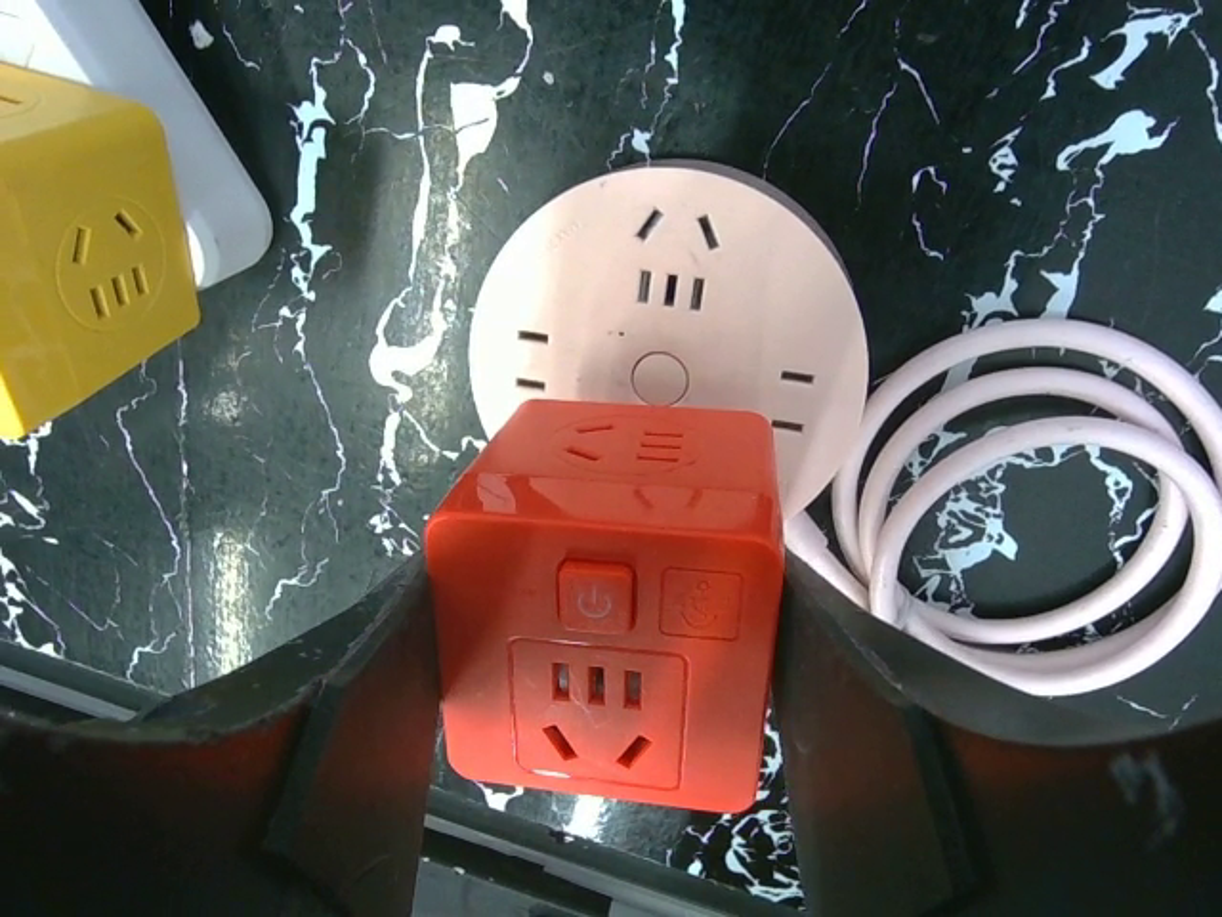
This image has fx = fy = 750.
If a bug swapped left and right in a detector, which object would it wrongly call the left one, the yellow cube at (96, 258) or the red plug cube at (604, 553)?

the red plug cube

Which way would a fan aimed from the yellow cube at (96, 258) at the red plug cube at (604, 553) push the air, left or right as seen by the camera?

right

